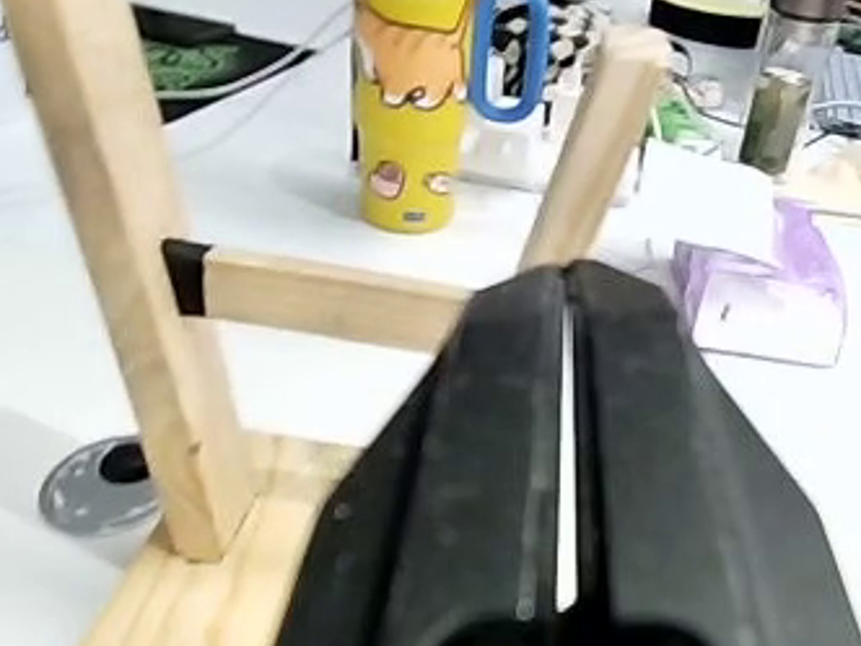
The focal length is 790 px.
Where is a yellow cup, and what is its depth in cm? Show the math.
Location: (418, 55)
Edges: (353, 76), (543, 76)
Size in pixels = 543 - 353 = 190 px
True size: about 12.6 cm
Distance = focal length * true size / size in pixels = 790 * 12.6 / 190 = 52.4 cm
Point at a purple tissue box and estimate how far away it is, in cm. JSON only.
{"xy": [781, 312], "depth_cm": 47.6}
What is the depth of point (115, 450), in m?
0.36
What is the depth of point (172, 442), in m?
0.27
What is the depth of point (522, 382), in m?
0.07
